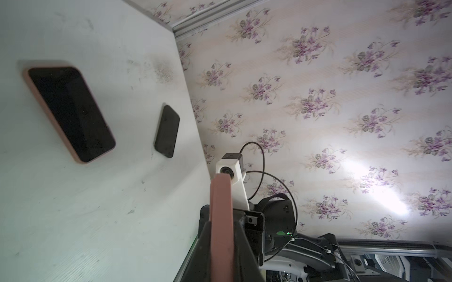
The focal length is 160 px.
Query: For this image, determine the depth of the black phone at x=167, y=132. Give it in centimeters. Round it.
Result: about 49 cm
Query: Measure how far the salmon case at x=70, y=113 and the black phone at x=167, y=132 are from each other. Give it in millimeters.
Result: about 242 mm
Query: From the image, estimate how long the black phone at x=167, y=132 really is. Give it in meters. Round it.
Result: about 0.15 m
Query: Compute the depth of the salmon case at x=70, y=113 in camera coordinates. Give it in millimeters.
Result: about 263 mm
